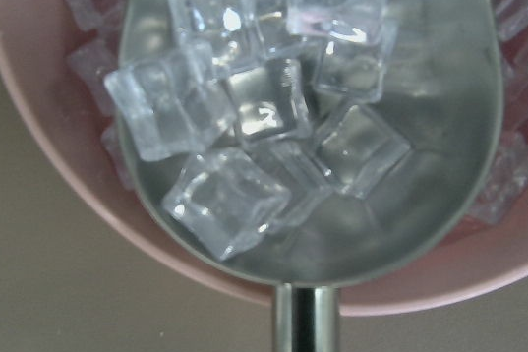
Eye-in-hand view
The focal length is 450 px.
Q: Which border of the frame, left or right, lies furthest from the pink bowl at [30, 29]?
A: right
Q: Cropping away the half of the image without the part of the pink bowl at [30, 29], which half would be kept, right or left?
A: left
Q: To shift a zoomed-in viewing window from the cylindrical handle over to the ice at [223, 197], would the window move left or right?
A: left
